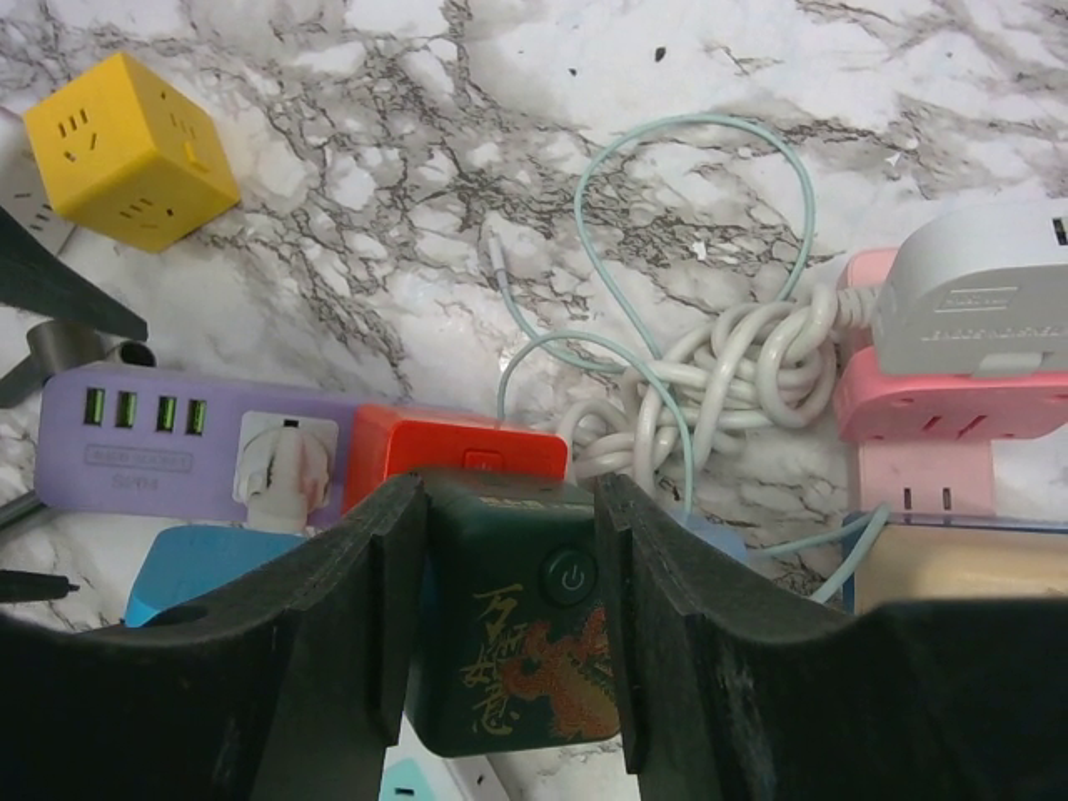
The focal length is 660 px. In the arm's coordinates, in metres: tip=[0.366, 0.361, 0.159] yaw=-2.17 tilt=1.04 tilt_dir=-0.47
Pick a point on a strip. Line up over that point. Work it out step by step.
Strip: pixel (142, 443)
Spot straight below the gripper: (511, 490)
Gap right in the image ≈ -0.143 m
Gap up in the image ≈ 0.019 m
Image right, in the arm's axes = (cos(yaw), sin(yaw)) = (cos(-2.17), sin(-2.17)) = (-0.564, -0.826)
Image up, in the arm's axes = (-sin(yaw), cos(yaw)) = (0.826, -0.564)
Move = gap right * image right + gap up * image up = -0.143 * (-0.564, -0.826) + 0.019 * (0.826, -0.564) = (0.096, 0.107) m
Goal = tip + move = (0.366, 0.361) + (0.096, 0.107) = (0.462, 0.468) m
Distance to move = sqrt(0.096^2 + 0.107^2) = 0.144 m
Lined up before the move (within 0.02 m)? 0.144 >= 0.02, so no
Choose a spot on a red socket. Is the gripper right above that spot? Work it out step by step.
Red socket: pixel (459, 448)
Spot straight below the gripper: (511, 490)
Gap right in the image ≈ -0.025 m
Gap up in the image ≈ 0.013 m
Image right, in the arm's axes = (cos(yaw), sin(yaw)) = (cos(-2.17), sin(-2.17)) = (-0.564, -0.826)
Image up, in the arm's axes = (-sin(yaw), cos(yaw)) = (0.826, -0.564)
Move = gap right * image right + gap up * image up = -0.025 * (-0.564, -0.826) + 0.013 * (0.826, -0.564) = (0.025, 0.013) m
Goal = tip + move = (0.366, 0.361) + (0.025, 0.013) = (0.391, 0.374) m
Distance to move = sqrt(0.025^2 + 0.013^2) = 0.028 m
Lined up (within 0.02 m)? 0.028 >= 0.02, so no
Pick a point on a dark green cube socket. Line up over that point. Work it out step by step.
Dark green cube socket: pixel (509, 618)
Spot straight below the gripper: (511, 490)
Gap right in the image ≈ 0.002 m
Gap up in the image ≈ -0.026 m
Image right, in the arm's axes = (cos(yaw), sin(yaw)) = (cos(-2.17), sin(-2.17)) = (-0.564, -0.826)
Image up, in the arm's axes = (-sin(yaw), cos(yaw)) = (0.826, -0.564)
Move = gap right * image right + gap up * image up = 0.002 * (-0.564, -0.826) + (-0.026) * (0.826, -0.564) = (-0.023, 0.013) m
Goal = tip + move = (0.366, 0.361) + (-0.023, 0.013) = (0.343, 0.374) m
Distance to move = sqrt((-0.023)^2 + 0.013^2) = 0.026 m
Lined up before the move (within 0.02 m)? 0.026 >= 0.02, so no
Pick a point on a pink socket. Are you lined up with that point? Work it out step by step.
Pink socket: pixel (952, 418)
Spot straight below the gripper: (511, 490)
Gap right in the image ≈ 0.122 m
Gap up in the image ≈ 0.022 m
Image right, in the arm's axes = (cos(yaw), sin(yaw)) = (cos(-2.17), sin(-2.17)) = (-0.564, -0.826)
Image up, in the arm's axes = (-sin(yaw), cos(yaw)) = (0.826, -0.564)
Move = gap right * image right + gap up * image up = 0.122 * (-0.564, -0.826) + 0.022 * (0.826, -0.564) = (-0.051, -0.113) m
Goal = tip + move = (0.366, 0.361) + (-0.051, -0.113) = (0.315, 0.248) m
Distance to move = sqrt((-0.051)^2 + (-0.113)^2) = 0.124 m
Lined up (within 0.02 m)? 0.124 >= 0.02, so no
